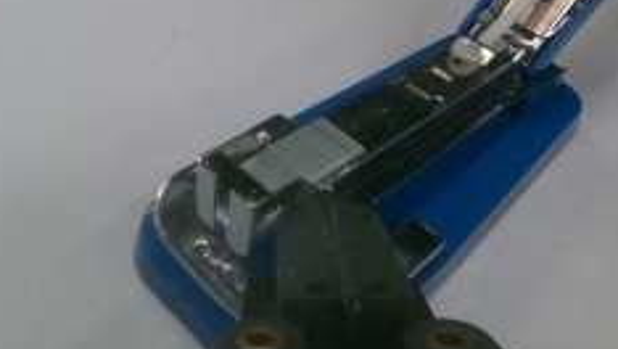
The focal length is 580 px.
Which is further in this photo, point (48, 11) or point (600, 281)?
point (48, 11)

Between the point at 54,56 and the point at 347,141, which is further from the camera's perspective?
the point at 54,56

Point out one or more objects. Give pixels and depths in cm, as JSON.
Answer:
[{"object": "stapler", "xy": [484, 146], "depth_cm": 15.6}]

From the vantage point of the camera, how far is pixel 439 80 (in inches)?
5.67

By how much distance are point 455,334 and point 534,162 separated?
10.1 cm

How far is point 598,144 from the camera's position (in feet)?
0.601

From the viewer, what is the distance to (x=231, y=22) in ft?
0.660

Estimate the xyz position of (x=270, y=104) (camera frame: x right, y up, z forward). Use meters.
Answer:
(-0.012, 0.021, 0.174)

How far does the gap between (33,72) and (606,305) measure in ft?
0.555

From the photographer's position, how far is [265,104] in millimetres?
174

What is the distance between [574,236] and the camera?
0.509 ft

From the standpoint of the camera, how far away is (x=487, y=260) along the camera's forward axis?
0.477ft

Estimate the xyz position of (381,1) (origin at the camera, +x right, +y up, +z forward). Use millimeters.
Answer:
(27, 65, 224)

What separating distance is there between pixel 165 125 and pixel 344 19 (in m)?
0.084

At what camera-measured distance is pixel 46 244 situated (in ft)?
0.425

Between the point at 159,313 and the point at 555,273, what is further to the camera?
the point at 555,273

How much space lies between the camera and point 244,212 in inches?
3.36

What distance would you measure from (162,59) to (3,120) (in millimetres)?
52
